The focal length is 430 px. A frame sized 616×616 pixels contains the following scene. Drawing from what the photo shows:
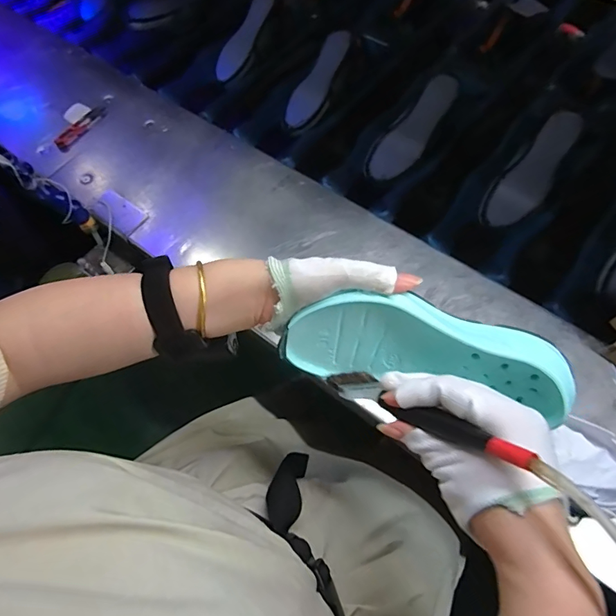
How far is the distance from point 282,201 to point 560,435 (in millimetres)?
449

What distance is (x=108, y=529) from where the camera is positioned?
0.207 metres

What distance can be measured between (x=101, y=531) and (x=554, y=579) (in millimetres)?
223

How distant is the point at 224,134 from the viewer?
0.683 m

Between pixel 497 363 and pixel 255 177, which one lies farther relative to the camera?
pixel 255 177

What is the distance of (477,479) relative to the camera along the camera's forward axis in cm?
24.6

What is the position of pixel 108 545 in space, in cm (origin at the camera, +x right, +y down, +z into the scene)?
(-9.2, 11.0, 20.1)

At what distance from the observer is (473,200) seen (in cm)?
65.0

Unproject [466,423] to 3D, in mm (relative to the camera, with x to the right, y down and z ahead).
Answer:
(96, 70, 263)

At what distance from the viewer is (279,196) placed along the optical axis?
631 millimetres

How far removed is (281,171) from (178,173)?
0.153 meters

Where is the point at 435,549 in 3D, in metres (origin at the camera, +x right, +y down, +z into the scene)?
(0.129, 0.245, 0.441)

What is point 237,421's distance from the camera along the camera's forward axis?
0.587 metres

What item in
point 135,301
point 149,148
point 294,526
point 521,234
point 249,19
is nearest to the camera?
point 135,301

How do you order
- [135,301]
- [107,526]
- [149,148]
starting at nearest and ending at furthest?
[107,526] < [135,301] < [149,148]

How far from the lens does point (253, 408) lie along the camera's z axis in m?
0.640

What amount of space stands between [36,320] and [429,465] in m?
0.281

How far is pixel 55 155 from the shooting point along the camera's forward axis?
68.9 centimetres

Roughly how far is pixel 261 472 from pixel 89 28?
1001mm

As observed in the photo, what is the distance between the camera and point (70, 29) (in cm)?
93.5

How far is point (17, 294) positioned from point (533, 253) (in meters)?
0.677

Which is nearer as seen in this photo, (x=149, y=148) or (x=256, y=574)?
(x=256, y=574)

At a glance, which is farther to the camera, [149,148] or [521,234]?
[149,148]
